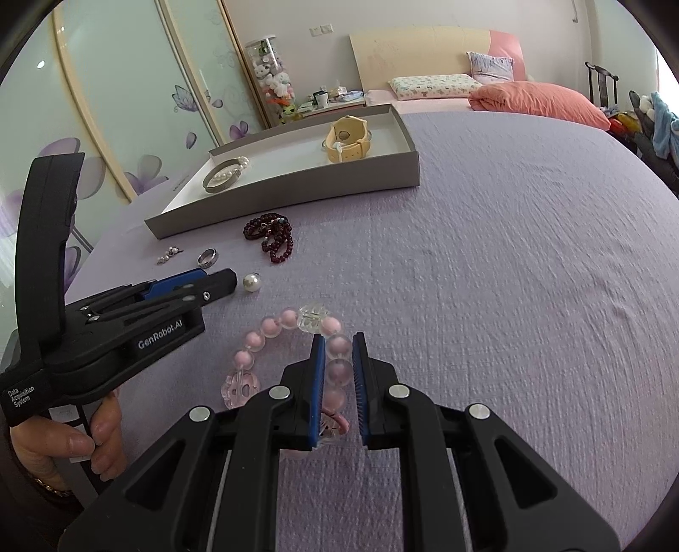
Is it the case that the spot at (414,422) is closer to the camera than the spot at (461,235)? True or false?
true
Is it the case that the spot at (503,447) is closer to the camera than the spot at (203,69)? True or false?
true
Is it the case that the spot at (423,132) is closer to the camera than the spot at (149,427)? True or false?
false
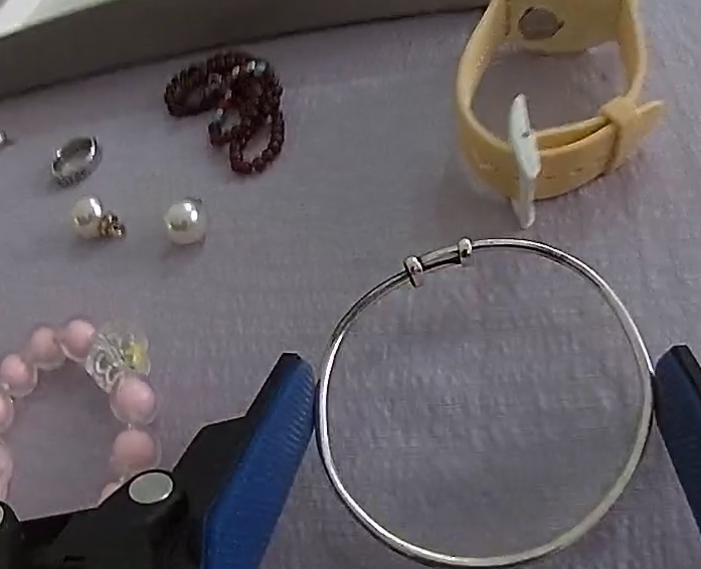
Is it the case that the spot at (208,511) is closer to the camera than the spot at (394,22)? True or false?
true
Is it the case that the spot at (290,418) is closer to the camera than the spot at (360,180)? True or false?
true
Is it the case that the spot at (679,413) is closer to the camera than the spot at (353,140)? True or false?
true
